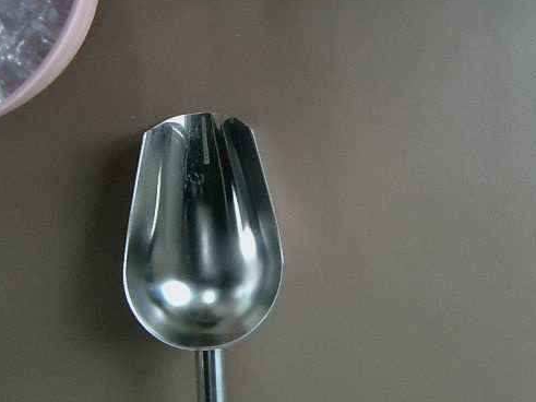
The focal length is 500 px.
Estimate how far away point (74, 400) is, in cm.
35.6
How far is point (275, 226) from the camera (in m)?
0.327
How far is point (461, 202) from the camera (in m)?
0.360
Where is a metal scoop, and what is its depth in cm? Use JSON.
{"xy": [202, 257], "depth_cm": 33.0}
